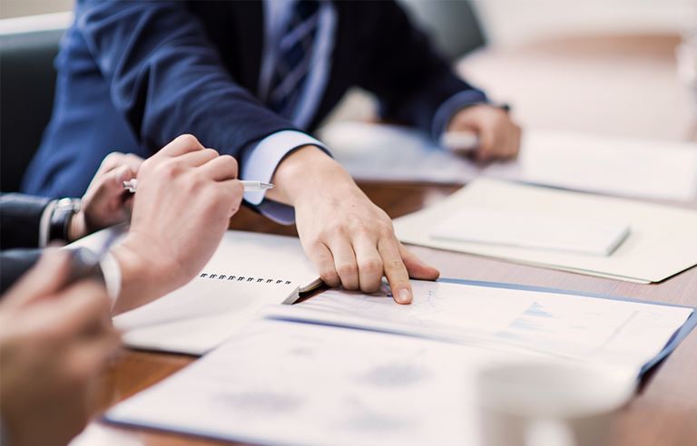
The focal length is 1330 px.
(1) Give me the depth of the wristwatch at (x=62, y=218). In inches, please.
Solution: 46.5
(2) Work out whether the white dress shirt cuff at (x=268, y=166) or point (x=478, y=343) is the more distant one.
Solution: white dress shirt cuff at (x=268, y=166)
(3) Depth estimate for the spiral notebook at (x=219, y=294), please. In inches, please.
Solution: 42.2
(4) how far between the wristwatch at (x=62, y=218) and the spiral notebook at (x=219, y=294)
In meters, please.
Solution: 0.196
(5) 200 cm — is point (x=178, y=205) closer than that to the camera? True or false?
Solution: true
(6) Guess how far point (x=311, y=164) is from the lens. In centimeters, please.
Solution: 121.3
